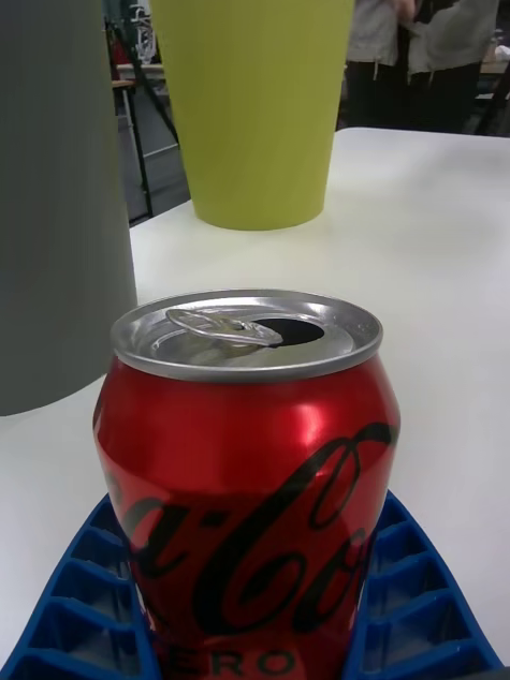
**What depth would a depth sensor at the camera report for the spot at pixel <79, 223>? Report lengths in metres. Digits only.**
0.230

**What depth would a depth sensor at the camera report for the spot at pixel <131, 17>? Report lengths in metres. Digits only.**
2.669

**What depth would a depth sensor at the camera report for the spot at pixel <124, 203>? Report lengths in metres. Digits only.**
0.273

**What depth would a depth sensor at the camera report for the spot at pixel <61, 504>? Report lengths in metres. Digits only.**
0.206

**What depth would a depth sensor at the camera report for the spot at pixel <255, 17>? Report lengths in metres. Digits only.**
0.342

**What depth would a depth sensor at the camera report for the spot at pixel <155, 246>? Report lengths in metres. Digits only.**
0.452

